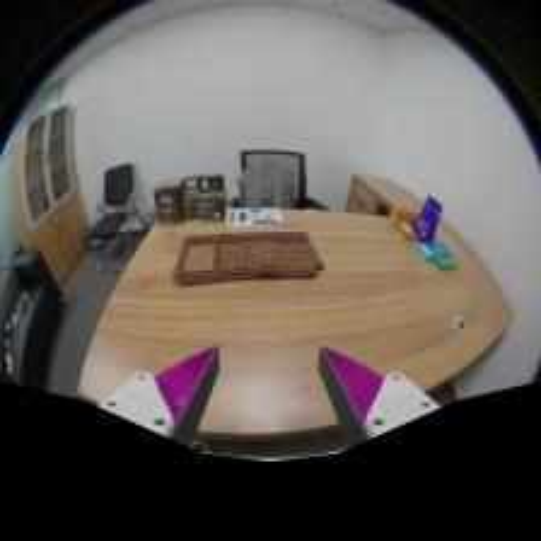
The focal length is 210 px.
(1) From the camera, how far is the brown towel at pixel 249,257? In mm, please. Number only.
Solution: 530
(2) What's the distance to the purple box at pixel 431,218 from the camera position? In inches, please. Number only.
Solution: 25.5
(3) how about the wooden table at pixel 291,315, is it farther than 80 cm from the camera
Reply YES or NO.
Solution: NO
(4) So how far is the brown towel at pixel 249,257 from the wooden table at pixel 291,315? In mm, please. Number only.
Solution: 188
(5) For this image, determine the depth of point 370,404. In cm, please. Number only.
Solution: 7.6
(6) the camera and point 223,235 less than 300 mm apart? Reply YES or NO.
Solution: NO
